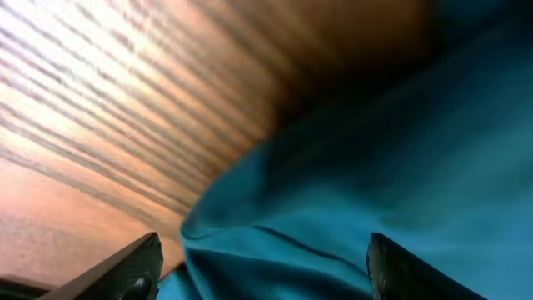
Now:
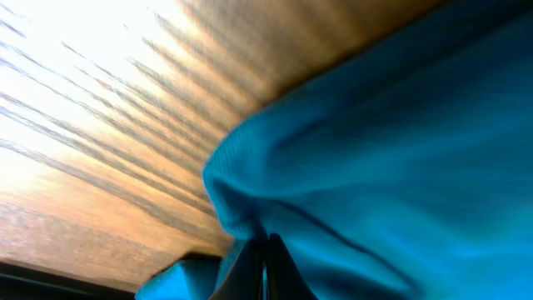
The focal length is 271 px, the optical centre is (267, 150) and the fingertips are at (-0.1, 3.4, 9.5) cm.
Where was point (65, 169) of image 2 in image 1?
[78, 186]
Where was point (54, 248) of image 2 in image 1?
[57, 263]
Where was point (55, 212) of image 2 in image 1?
[63, 227]
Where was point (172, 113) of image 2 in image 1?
[173, 140]
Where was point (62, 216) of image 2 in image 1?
[69, 230]
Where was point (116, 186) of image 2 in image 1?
[121, 201]
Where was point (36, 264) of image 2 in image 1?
[36, 280]
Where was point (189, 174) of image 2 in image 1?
[184, 189]
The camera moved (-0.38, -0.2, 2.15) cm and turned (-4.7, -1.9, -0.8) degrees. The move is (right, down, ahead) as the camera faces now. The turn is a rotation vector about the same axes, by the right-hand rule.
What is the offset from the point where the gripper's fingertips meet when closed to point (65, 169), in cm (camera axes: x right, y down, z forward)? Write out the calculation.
In image 1: (78, 186)
Lens distortion: small
Without the rotation = (78, 186) rotated by (4.7, 1.9, 0.8) degrees = (92, 161)
Disparity in x = 92 - 65 = 27 px
Pixels from centre = 92 - 267 = -175 px
Depth = (focal length * move right - pixels from centre * move ahead) / disparity = (271 * (-0.38) - (-175) * 2.15) / 27 = (-102.98 - (-376.25)) / 27 = 273.27 / 27 = 10.1 cm
Right of the camera = (x - centre x) * depth / focal length = (65 - 267) * 10.1 / 271 = -7.5 cm
Down from the camera = (y - centre y) * depth / focal length = (169 - 150) * 10.1 / 271 = 0.7 cm
From the fingertips = (right, down, depth) - fingertips = (-7.5, 0.7, 10.1) - (-0.1, 3.4, 9.5) = (-7.4, -2.7, 0.6) cm
If I closed now, would that point be between the fingertips? no
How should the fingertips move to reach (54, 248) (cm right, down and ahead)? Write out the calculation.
In image 1: (57, 263)
Lens distortion: small
Without the rotation = (57, 263) rotated by (4.7, 1.9, 0.8) degrees = (75, 233)
Disparity in x = 75 - 54 = 21 px
Pixels from centre = 75 - 267 = -192 px
Depth = (focal length * move right - pixels from centre * move ahead) / disparity = (271 * (-0.38) - (-192) * 2.15) / 21 = (-102.98 - (-412.8)) / 21 = 309.82 / 21 = 14.8 cm
Right of the camera ~ -11.8 cm
Down from the camera ~ 5.4 cm
From the fingertips = (right, down, depth) - fingertips = (-11.8, 5.4, 14.8) - (-0.1, 3.4, 9.5) = (-11.7, 2.0, 5.3) cm
If I closed now, would that point be between the fingertips? no
